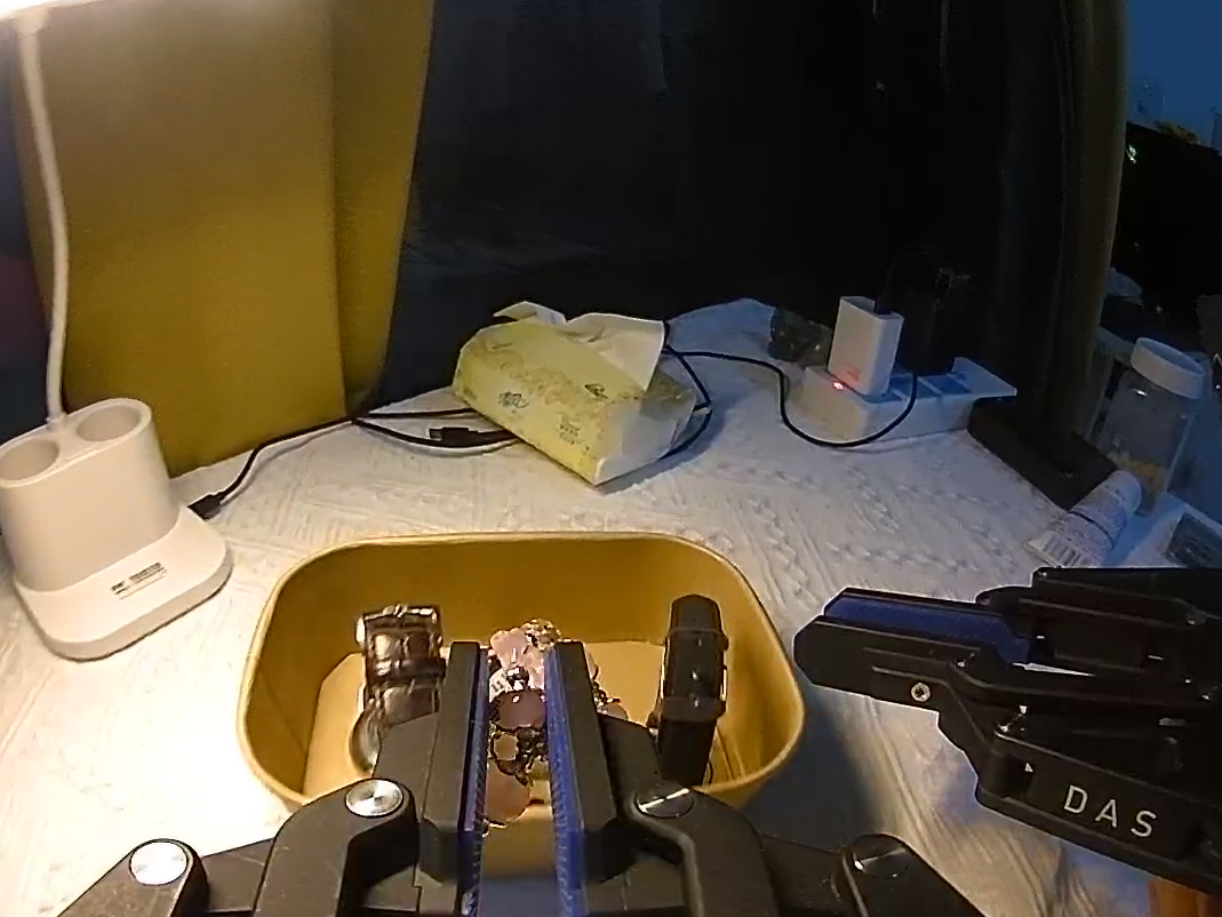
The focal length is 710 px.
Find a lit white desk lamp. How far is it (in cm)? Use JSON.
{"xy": [111, 531], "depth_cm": 29.4}
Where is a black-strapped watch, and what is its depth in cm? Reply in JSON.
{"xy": [688, 679], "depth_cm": 17.5}
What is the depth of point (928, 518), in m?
0.36
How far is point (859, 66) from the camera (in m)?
0.79
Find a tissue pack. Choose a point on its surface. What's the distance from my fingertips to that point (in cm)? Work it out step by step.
Where the fingertips would meet: pixel (513, 659), depth ≈ 13.1 cm
Tissue pack: pixel (580, 399), depth ≈ 36.8 cm
Ahead = object depth - fingertip depth = 36.8 - 13.1 = 23.7 cm
Right of the fingertips ≈ 3.5 cm
Down from the fingertips ≈ -7.5 cm
Straight-line distance = √(ahead² + right² + down²) = √(23.7² + 3.5² + (-7.5)²) = 25.1 cm
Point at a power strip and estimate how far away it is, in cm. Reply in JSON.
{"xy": [888, 393], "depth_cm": 44.1}
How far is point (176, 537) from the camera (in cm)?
32.2
